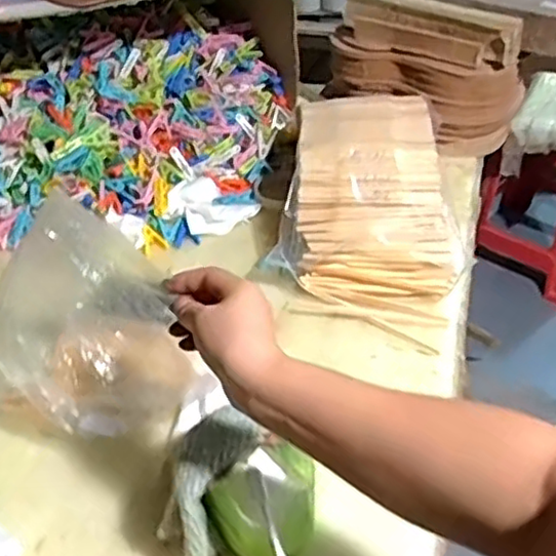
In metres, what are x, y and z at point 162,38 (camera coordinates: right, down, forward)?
(-0.193, -0.402, 1.139)

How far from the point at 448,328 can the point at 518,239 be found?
1.304 metres

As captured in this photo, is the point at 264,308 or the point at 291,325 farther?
the point at 291,325

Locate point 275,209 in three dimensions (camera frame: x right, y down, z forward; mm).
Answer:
(-4, -98, 985)

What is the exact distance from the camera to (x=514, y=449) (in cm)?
39.6

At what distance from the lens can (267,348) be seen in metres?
0.475

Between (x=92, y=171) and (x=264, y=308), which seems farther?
(x=92, y=171)

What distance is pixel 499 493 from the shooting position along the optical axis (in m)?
0.394

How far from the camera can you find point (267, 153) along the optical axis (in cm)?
109.6

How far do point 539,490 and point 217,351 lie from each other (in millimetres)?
217

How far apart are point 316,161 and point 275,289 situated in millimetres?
178

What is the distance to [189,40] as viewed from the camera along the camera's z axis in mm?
1170

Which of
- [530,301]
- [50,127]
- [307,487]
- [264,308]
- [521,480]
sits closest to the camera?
[521,480]

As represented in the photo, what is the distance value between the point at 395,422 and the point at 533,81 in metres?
1.726

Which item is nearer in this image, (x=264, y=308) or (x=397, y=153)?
(x=264, y=308)

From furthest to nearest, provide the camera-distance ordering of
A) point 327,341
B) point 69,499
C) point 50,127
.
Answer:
1. point 50,127
2. point 327,341
3. point 69,499

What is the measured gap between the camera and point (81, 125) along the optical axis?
104.8 centimetres

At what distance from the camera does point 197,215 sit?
3.210 feet

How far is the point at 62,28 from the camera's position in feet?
3.578

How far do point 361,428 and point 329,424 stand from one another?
21mm

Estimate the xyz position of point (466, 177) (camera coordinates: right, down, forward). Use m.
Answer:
(0.289, -0.154, 1.069)

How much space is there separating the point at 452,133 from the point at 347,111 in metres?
0.215

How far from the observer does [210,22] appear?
120.5 centimetres
